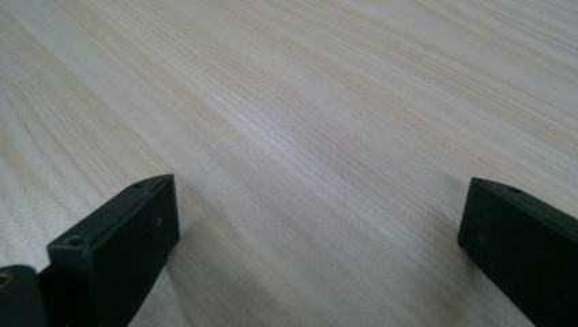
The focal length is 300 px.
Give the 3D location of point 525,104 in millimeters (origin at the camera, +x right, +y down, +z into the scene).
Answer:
(98, -25, 122)

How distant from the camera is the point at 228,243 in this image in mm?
97

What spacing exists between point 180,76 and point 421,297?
0.124 metres

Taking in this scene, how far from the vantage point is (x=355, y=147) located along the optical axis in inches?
4.44

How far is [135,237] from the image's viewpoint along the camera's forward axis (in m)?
0.060

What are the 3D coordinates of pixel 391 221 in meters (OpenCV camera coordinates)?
(0.035, 0.020, 0.100)

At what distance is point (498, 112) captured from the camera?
120 millimetres

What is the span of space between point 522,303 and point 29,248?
141 millimetres

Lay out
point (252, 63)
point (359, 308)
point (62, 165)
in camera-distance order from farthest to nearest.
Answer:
point (252, 63), point (62, 165), point (359, 308)

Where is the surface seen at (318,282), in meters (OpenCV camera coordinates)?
(0.009, 0.037, 0.091)

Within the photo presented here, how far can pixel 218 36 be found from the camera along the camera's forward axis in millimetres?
141

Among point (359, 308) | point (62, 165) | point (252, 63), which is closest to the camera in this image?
point (359, 308)

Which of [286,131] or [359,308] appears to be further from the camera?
[286,131]

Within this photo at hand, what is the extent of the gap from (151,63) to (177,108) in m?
0.030

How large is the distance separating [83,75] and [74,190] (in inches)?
2.22

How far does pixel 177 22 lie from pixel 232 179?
9.2 cm

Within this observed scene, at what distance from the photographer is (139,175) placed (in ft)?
0.354

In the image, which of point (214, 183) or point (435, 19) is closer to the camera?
point (214, 183)

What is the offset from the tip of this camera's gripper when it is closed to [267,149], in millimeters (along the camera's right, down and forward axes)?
(-17, -12, 0)

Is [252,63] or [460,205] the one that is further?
[252,63]

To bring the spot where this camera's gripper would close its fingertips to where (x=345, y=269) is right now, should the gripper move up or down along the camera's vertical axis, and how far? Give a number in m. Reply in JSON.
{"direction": "down", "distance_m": 0.027}

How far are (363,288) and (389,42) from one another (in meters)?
0.109

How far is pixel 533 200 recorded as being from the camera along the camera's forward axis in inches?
2.64

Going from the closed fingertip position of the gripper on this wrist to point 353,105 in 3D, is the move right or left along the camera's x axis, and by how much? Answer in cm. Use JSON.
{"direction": "right", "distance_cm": 1.8}

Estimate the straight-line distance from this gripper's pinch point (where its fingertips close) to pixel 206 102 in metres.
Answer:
0.054

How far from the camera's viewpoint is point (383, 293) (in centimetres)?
8.9

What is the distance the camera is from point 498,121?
11.8 centimetres
